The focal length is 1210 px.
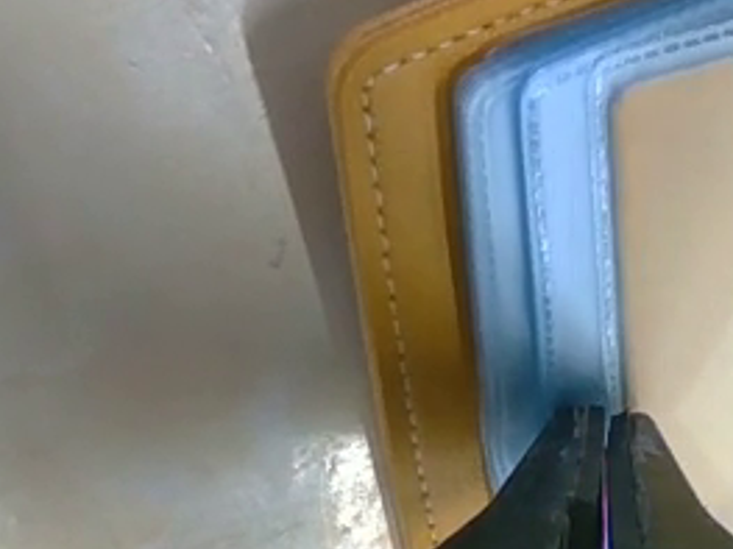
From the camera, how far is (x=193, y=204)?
11.5cm

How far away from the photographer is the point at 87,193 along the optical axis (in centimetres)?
11.0

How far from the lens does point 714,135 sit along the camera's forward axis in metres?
0.125

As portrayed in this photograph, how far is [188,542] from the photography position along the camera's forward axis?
0.441ft

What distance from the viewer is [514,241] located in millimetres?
125

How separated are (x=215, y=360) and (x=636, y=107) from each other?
1.94 inches

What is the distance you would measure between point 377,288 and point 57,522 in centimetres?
3.9

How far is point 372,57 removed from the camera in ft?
0.365

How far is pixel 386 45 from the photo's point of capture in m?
0.111

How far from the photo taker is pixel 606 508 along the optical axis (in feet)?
0.384

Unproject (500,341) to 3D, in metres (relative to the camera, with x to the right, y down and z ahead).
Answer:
(0.015, 0.007, 0.132)

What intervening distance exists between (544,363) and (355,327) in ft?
0.072

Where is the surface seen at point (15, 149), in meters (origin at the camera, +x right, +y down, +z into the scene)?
(-0.028, -0.010, 0.105)

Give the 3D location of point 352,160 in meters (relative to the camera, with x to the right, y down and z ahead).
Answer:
(-0.001, -0.011, 0.116)

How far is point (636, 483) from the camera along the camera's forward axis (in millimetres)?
111
